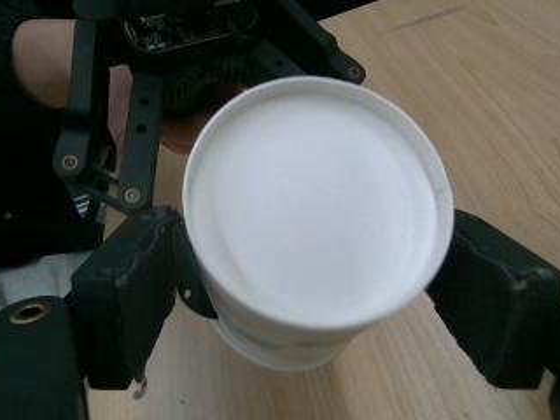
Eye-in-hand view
Measured across, the white paper cup at (x=317, y=198) comes to 2.1 inches.
